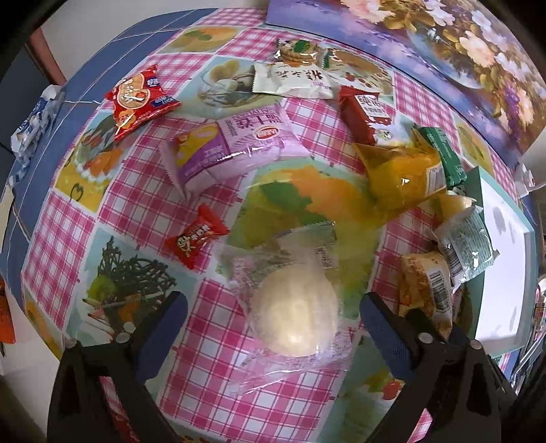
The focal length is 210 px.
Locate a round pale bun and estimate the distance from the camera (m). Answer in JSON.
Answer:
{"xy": [297, 315], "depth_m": 0.103}

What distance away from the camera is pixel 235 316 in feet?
0.45

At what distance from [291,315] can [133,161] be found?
187 millimetres

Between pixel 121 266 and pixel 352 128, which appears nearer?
pixel 121 266

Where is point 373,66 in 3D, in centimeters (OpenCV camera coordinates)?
(15.1, -24.9, 20.9)

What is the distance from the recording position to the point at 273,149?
0.13 m

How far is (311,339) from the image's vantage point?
102 mm

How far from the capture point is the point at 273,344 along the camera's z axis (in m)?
0.10

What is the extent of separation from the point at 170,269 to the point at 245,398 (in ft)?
0.37

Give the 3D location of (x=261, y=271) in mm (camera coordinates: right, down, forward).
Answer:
(-6, 22, 123)

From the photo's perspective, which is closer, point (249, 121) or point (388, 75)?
point (249, 121)

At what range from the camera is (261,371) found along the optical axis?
12.7cm

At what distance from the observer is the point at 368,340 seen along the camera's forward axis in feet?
0.45

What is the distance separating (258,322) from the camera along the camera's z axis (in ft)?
0.35

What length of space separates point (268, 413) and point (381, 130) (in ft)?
0.82

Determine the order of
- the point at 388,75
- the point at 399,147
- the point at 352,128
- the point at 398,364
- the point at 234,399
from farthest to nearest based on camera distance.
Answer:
the point at 388,75, the point at 352,128, the point at 399,147, the point at 234,399, the point at 398,364

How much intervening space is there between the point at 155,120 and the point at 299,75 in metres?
0.15

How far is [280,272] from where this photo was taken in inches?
4.60
